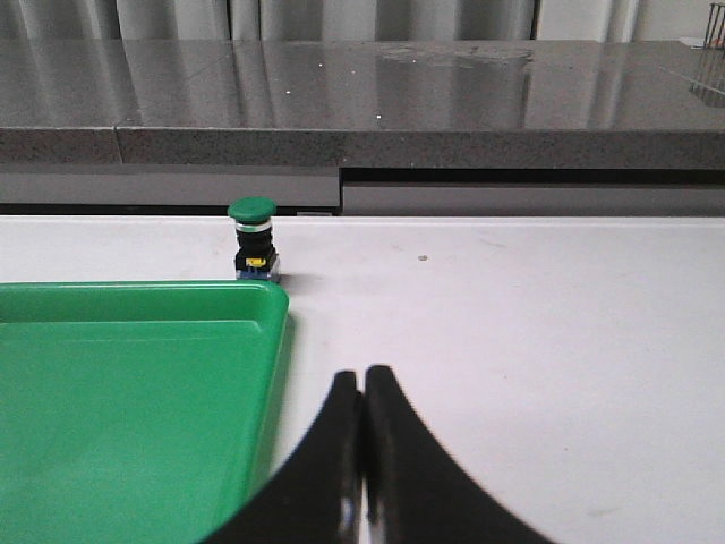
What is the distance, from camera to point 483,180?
1.983 ft

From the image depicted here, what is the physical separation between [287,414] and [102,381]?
130mm

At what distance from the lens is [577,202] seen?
60.5 cm

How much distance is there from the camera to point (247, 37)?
1.12m

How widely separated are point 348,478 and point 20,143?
2.034 ft

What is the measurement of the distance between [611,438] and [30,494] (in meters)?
0.33

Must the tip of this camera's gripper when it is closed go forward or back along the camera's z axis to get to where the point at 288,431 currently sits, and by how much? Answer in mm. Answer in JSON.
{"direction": "forward", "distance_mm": 221}

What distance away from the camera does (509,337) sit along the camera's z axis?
42.0cm

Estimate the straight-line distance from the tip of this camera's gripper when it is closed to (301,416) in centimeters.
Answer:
24.4

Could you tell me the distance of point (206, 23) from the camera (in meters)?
1.11

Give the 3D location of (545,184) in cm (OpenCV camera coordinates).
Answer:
(20.0, -8.0, 60.0)

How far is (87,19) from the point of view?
114.3 centimetres

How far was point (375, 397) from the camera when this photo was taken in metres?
0.10

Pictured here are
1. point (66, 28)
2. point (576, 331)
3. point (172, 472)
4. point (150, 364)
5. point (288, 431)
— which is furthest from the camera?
point (66, 28)

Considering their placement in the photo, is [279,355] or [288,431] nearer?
[288,431]

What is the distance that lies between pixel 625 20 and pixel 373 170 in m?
0.77

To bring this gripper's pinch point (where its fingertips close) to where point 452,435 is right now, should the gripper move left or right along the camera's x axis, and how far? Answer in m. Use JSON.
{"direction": "right", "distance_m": 0.053}

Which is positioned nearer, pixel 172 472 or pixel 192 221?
pixel 172 472

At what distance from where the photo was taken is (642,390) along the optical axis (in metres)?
0.37

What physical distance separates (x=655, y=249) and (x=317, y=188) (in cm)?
34.2

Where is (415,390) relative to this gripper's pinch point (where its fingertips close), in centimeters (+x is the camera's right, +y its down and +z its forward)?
(3.4, 5.5, 25.4)

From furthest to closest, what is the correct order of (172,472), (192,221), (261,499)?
(192,221), (172,472), (261,499)

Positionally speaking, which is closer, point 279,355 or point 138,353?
point 279,355

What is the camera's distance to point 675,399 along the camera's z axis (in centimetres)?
36.3

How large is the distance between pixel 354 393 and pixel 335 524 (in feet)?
0.12

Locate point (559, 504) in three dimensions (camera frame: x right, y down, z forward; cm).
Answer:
(10.5, 12.9, 29.5)

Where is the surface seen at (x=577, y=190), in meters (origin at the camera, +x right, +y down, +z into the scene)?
(0.232, -0.072, 0.598)
